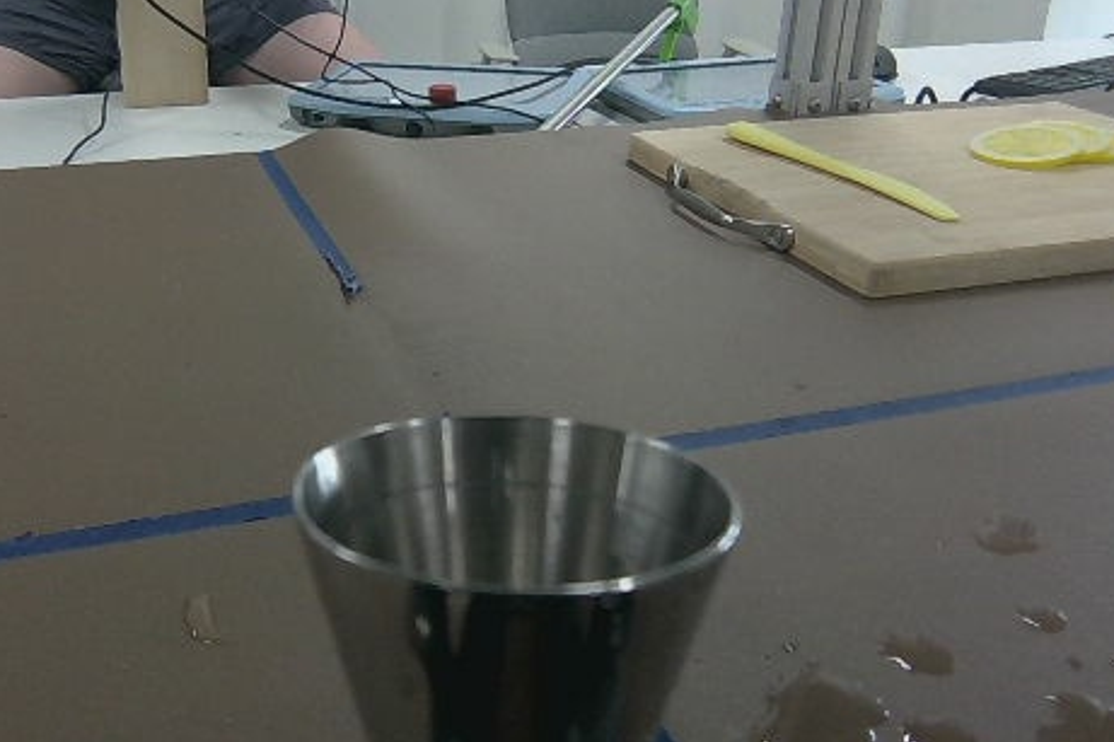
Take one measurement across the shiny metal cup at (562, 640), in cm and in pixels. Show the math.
Real size: about 5.3 cm
Edge pixels: (337, 640), (689, 640)
Apparent size = 689 - 337 = 352 px
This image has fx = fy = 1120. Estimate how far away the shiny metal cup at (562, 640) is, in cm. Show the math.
Depth = focal length * real size / apparent size = 1120 * 5.3 / 352 = 16.9 cm
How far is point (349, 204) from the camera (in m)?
0.607
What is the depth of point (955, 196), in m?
0.569
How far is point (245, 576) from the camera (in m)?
0.307
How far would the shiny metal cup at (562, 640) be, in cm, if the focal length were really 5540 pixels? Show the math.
Depth = focal length * real size / apparent size = 5540 * 5.3 / 352 = 83.4 cm
